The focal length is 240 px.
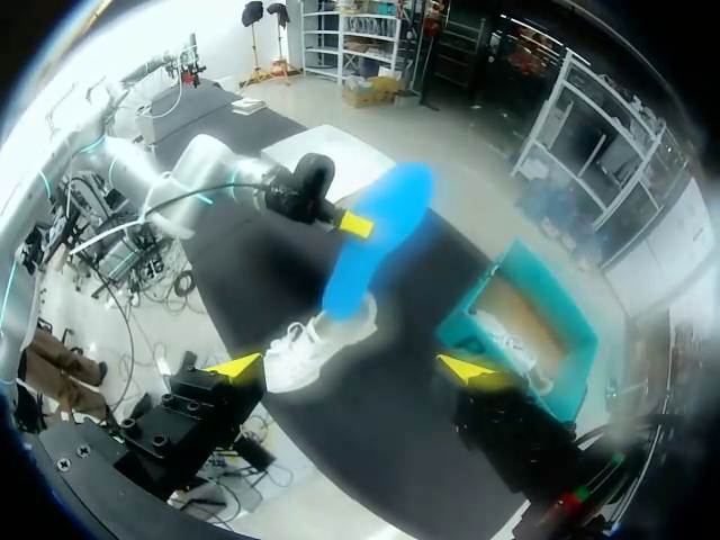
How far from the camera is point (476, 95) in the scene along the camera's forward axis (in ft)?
10.90

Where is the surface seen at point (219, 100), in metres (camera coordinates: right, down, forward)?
(-1.010, -1.307, 1.239)

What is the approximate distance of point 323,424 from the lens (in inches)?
16.69

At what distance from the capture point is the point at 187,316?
4.110 ft

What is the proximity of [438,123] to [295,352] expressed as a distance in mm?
3337

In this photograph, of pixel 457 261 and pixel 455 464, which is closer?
pixel 455 464

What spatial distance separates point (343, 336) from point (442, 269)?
1.103 ft

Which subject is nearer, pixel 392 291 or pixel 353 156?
pixel 392 291

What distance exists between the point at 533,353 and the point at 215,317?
2.819 ft

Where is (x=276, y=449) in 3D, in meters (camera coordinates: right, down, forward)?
(-0.368, 0.849, 0.867)

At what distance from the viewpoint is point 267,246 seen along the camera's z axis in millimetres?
621

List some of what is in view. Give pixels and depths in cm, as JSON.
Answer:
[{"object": "shoe", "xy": [306, 343], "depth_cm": 37.6}]

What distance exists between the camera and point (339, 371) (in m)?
0.48

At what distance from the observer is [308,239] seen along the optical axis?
2.093 feet

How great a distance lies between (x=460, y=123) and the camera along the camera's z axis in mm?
2702

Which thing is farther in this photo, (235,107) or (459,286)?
(235,107)

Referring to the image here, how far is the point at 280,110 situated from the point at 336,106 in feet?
2.58

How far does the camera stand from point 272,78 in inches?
138.73
